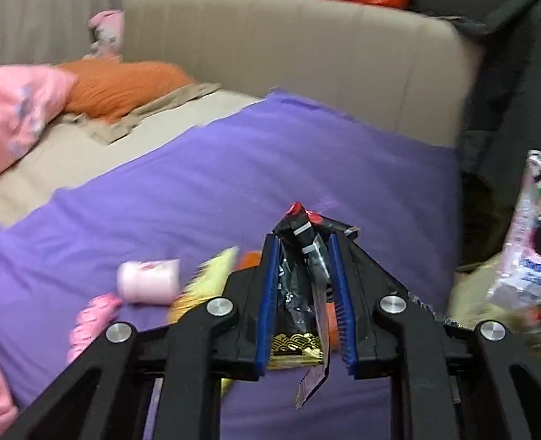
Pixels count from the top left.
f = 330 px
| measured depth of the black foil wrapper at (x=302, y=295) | 11.2 cm. |
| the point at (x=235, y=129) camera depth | 76.2 cm. |
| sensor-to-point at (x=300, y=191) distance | 56.4 cm. |
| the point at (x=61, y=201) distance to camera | 48.0 cm. |
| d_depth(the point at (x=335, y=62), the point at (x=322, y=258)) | 72.5 cm. |
